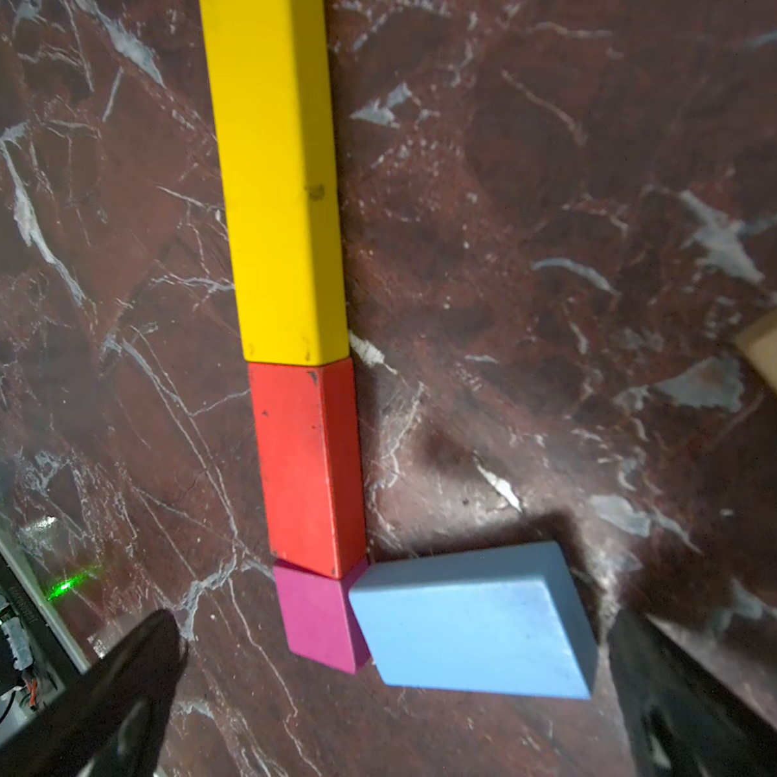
Prompt: Check whether the width of the red block at (304, 397) is under 0.57 inches. Write 1 for yes and 0 for no.
Response: 0

Prompt: Report the longest visible dimension of the red block at (304, 397).
Response: 2.4 inches

Prompt: Can you estimate how far the yellow bar at (261, 36) is from the light-blue block at (468, 621)?
Response: 5.6 inches

